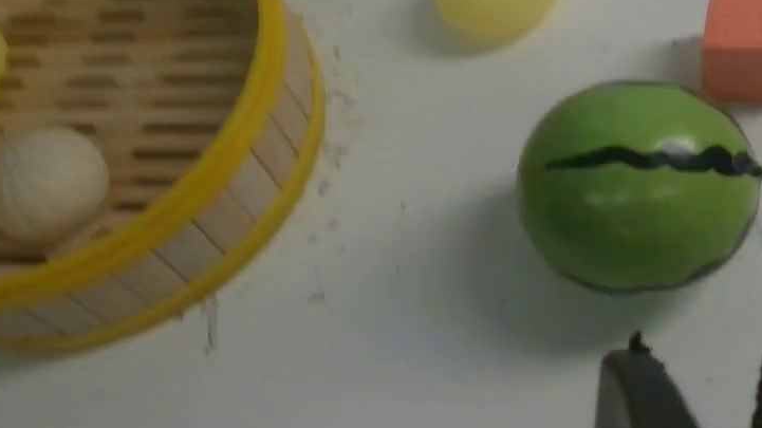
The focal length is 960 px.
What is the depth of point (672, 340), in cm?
32.9
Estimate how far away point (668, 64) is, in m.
0.385
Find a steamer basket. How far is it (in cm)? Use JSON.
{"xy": [160, 59], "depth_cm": 43.9}
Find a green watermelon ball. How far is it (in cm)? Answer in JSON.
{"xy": [638, 186], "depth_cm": 28.6}
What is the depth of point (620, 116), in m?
0.295
